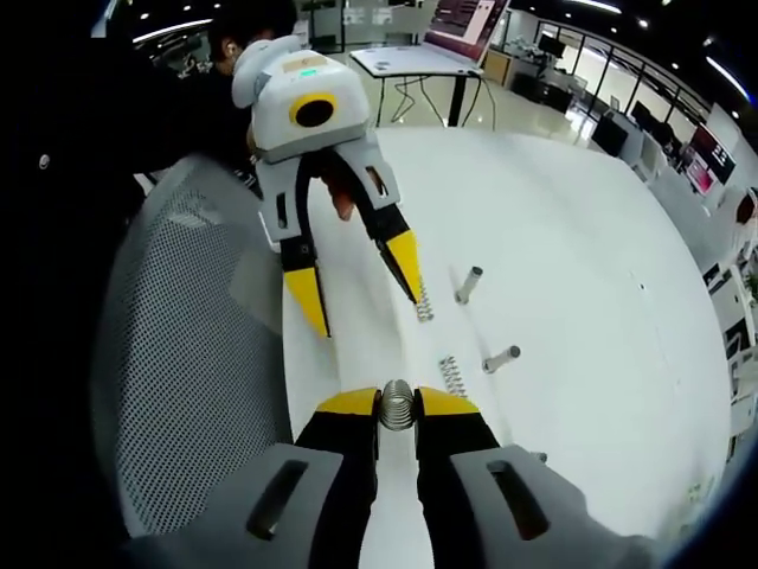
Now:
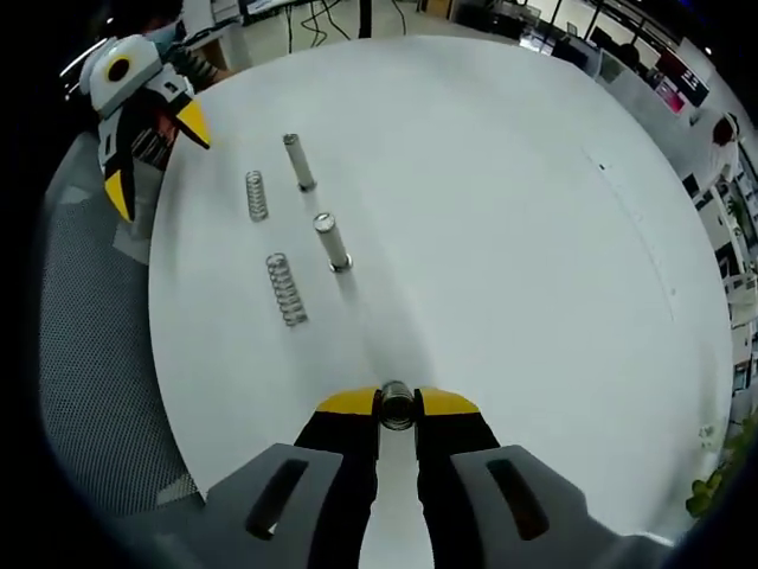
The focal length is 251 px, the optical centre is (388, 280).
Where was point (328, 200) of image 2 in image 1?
[479, 315]
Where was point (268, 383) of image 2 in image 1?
hidden
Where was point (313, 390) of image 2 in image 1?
hidden
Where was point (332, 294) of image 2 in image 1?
[484, 388]
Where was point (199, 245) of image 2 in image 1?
[360, 327]
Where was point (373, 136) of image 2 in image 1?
[503, 260]
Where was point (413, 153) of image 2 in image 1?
[531, 282]
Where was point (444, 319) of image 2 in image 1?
[544, 406]
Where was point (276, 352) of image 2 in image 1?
hidden
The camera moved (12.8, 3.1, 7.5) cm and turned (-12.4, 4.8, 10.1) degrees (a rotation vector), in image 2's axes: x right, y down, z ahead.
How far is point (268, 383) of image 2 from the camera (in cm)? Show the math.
Same point in image 1: hidden, so can't triangulate
Depth ≈ 14.9 cm
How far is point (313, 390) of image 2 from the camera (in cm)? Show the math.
Same point in image 1: hidden, so can't triangulate
Depth ≈ 14.9 cm
